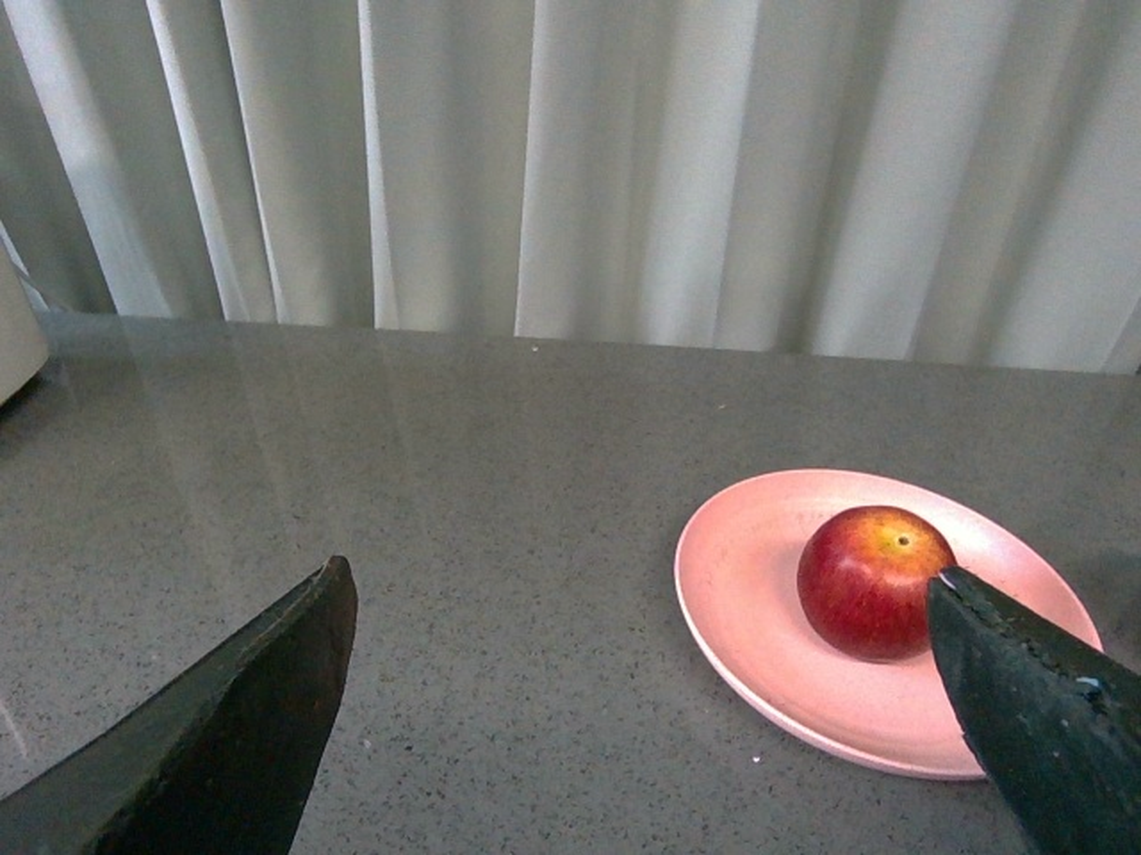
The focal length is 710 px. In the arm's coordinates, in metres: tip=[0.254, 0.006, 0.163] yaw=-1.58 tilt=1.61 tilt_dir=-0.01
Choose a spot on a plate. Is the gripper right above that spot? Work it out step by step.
Plate: pixel (803, 695)
Where the gripper would land: below the picture
Offset right in the picture ≈ 0.117 m
Offset up in the picture ≈ 0.182 m
Picture right, in the arm's axes = (cos(yaw), sin(yaw)) = (cos(-1.58), sin(-1.58)) = (-0.009, -1.000)
Picture up, in the arm's axes = (-sin(yaw), cos(yaw)) = (1.000, -0.009)
Move = offset right · picture right + offset up · picture up = 0.117 · (-0.009, -1.000) + 0.182 · (1.000, -0.009) = (0.181, -0.119) m
Goal = tip + move = (0.254, 0.006) + (0.181, -0.119) = (0.435, -0.113) m
Distance to move = √(0.181² + (-0.119)²) = 0.217 m
Lined up (within 0.02 m)? 0.217 ≥ 0.02, so no
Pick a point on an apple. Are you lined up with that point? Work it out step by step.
Apple: pixel (869, 561)
Where the gripper would land: below the picture
Offset right in the picture ≈ 0.144 m
Offset up in the picture ≈ 0.204 m
Picture right, in the arm's axes = (cos(yaw), sin(yaw)) = (cos(-1.58), sin(-1.58)) = (-0.009, -1.000)
Picture up, in the arm's axes = (-sin(yaw), cos(yaw)) = (1.000, -0.009)
Move = offset right · picture right + offset up · picture up = 0.144 · (-0.009, -1.000) + 0.204 · (1.000, -0.009) = (0.203, -0.146) m
Goal = tip + move = (0.254, 0.006) + (0.203, -0.146) = (0.457, -0.140) m
Distance to move = √(0.203² + (-0.146)²) = 0.250 m
Lined up (within 0.02 m)? 0.250 ≥ 0.02, so no
